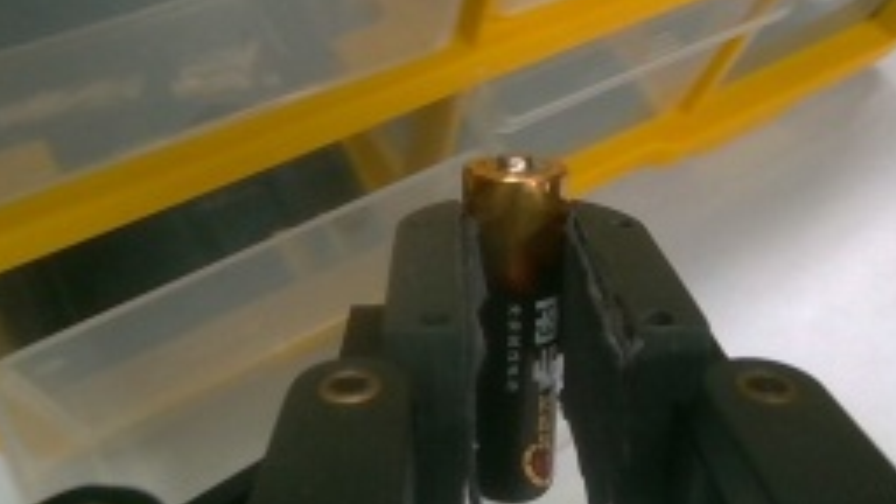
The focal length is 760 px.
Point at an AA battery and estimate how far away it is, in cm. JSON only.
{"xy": [516, 204], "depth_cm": 8.8}
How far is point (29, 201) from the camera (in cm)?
13.8
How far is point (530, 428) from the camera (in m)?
0.096
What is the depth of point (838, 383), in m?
0.280
